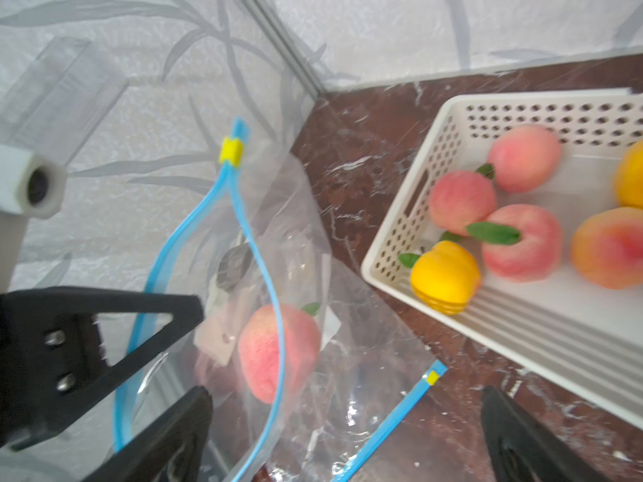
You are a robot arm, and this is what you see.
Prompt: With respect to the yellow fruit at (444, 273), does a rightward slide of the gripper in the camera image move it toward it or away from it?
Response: toward it

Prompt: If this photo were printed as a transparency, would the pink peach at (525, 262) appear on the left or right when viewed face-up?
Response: right

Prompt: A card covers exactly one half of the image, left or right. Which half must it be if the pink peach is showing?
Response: left

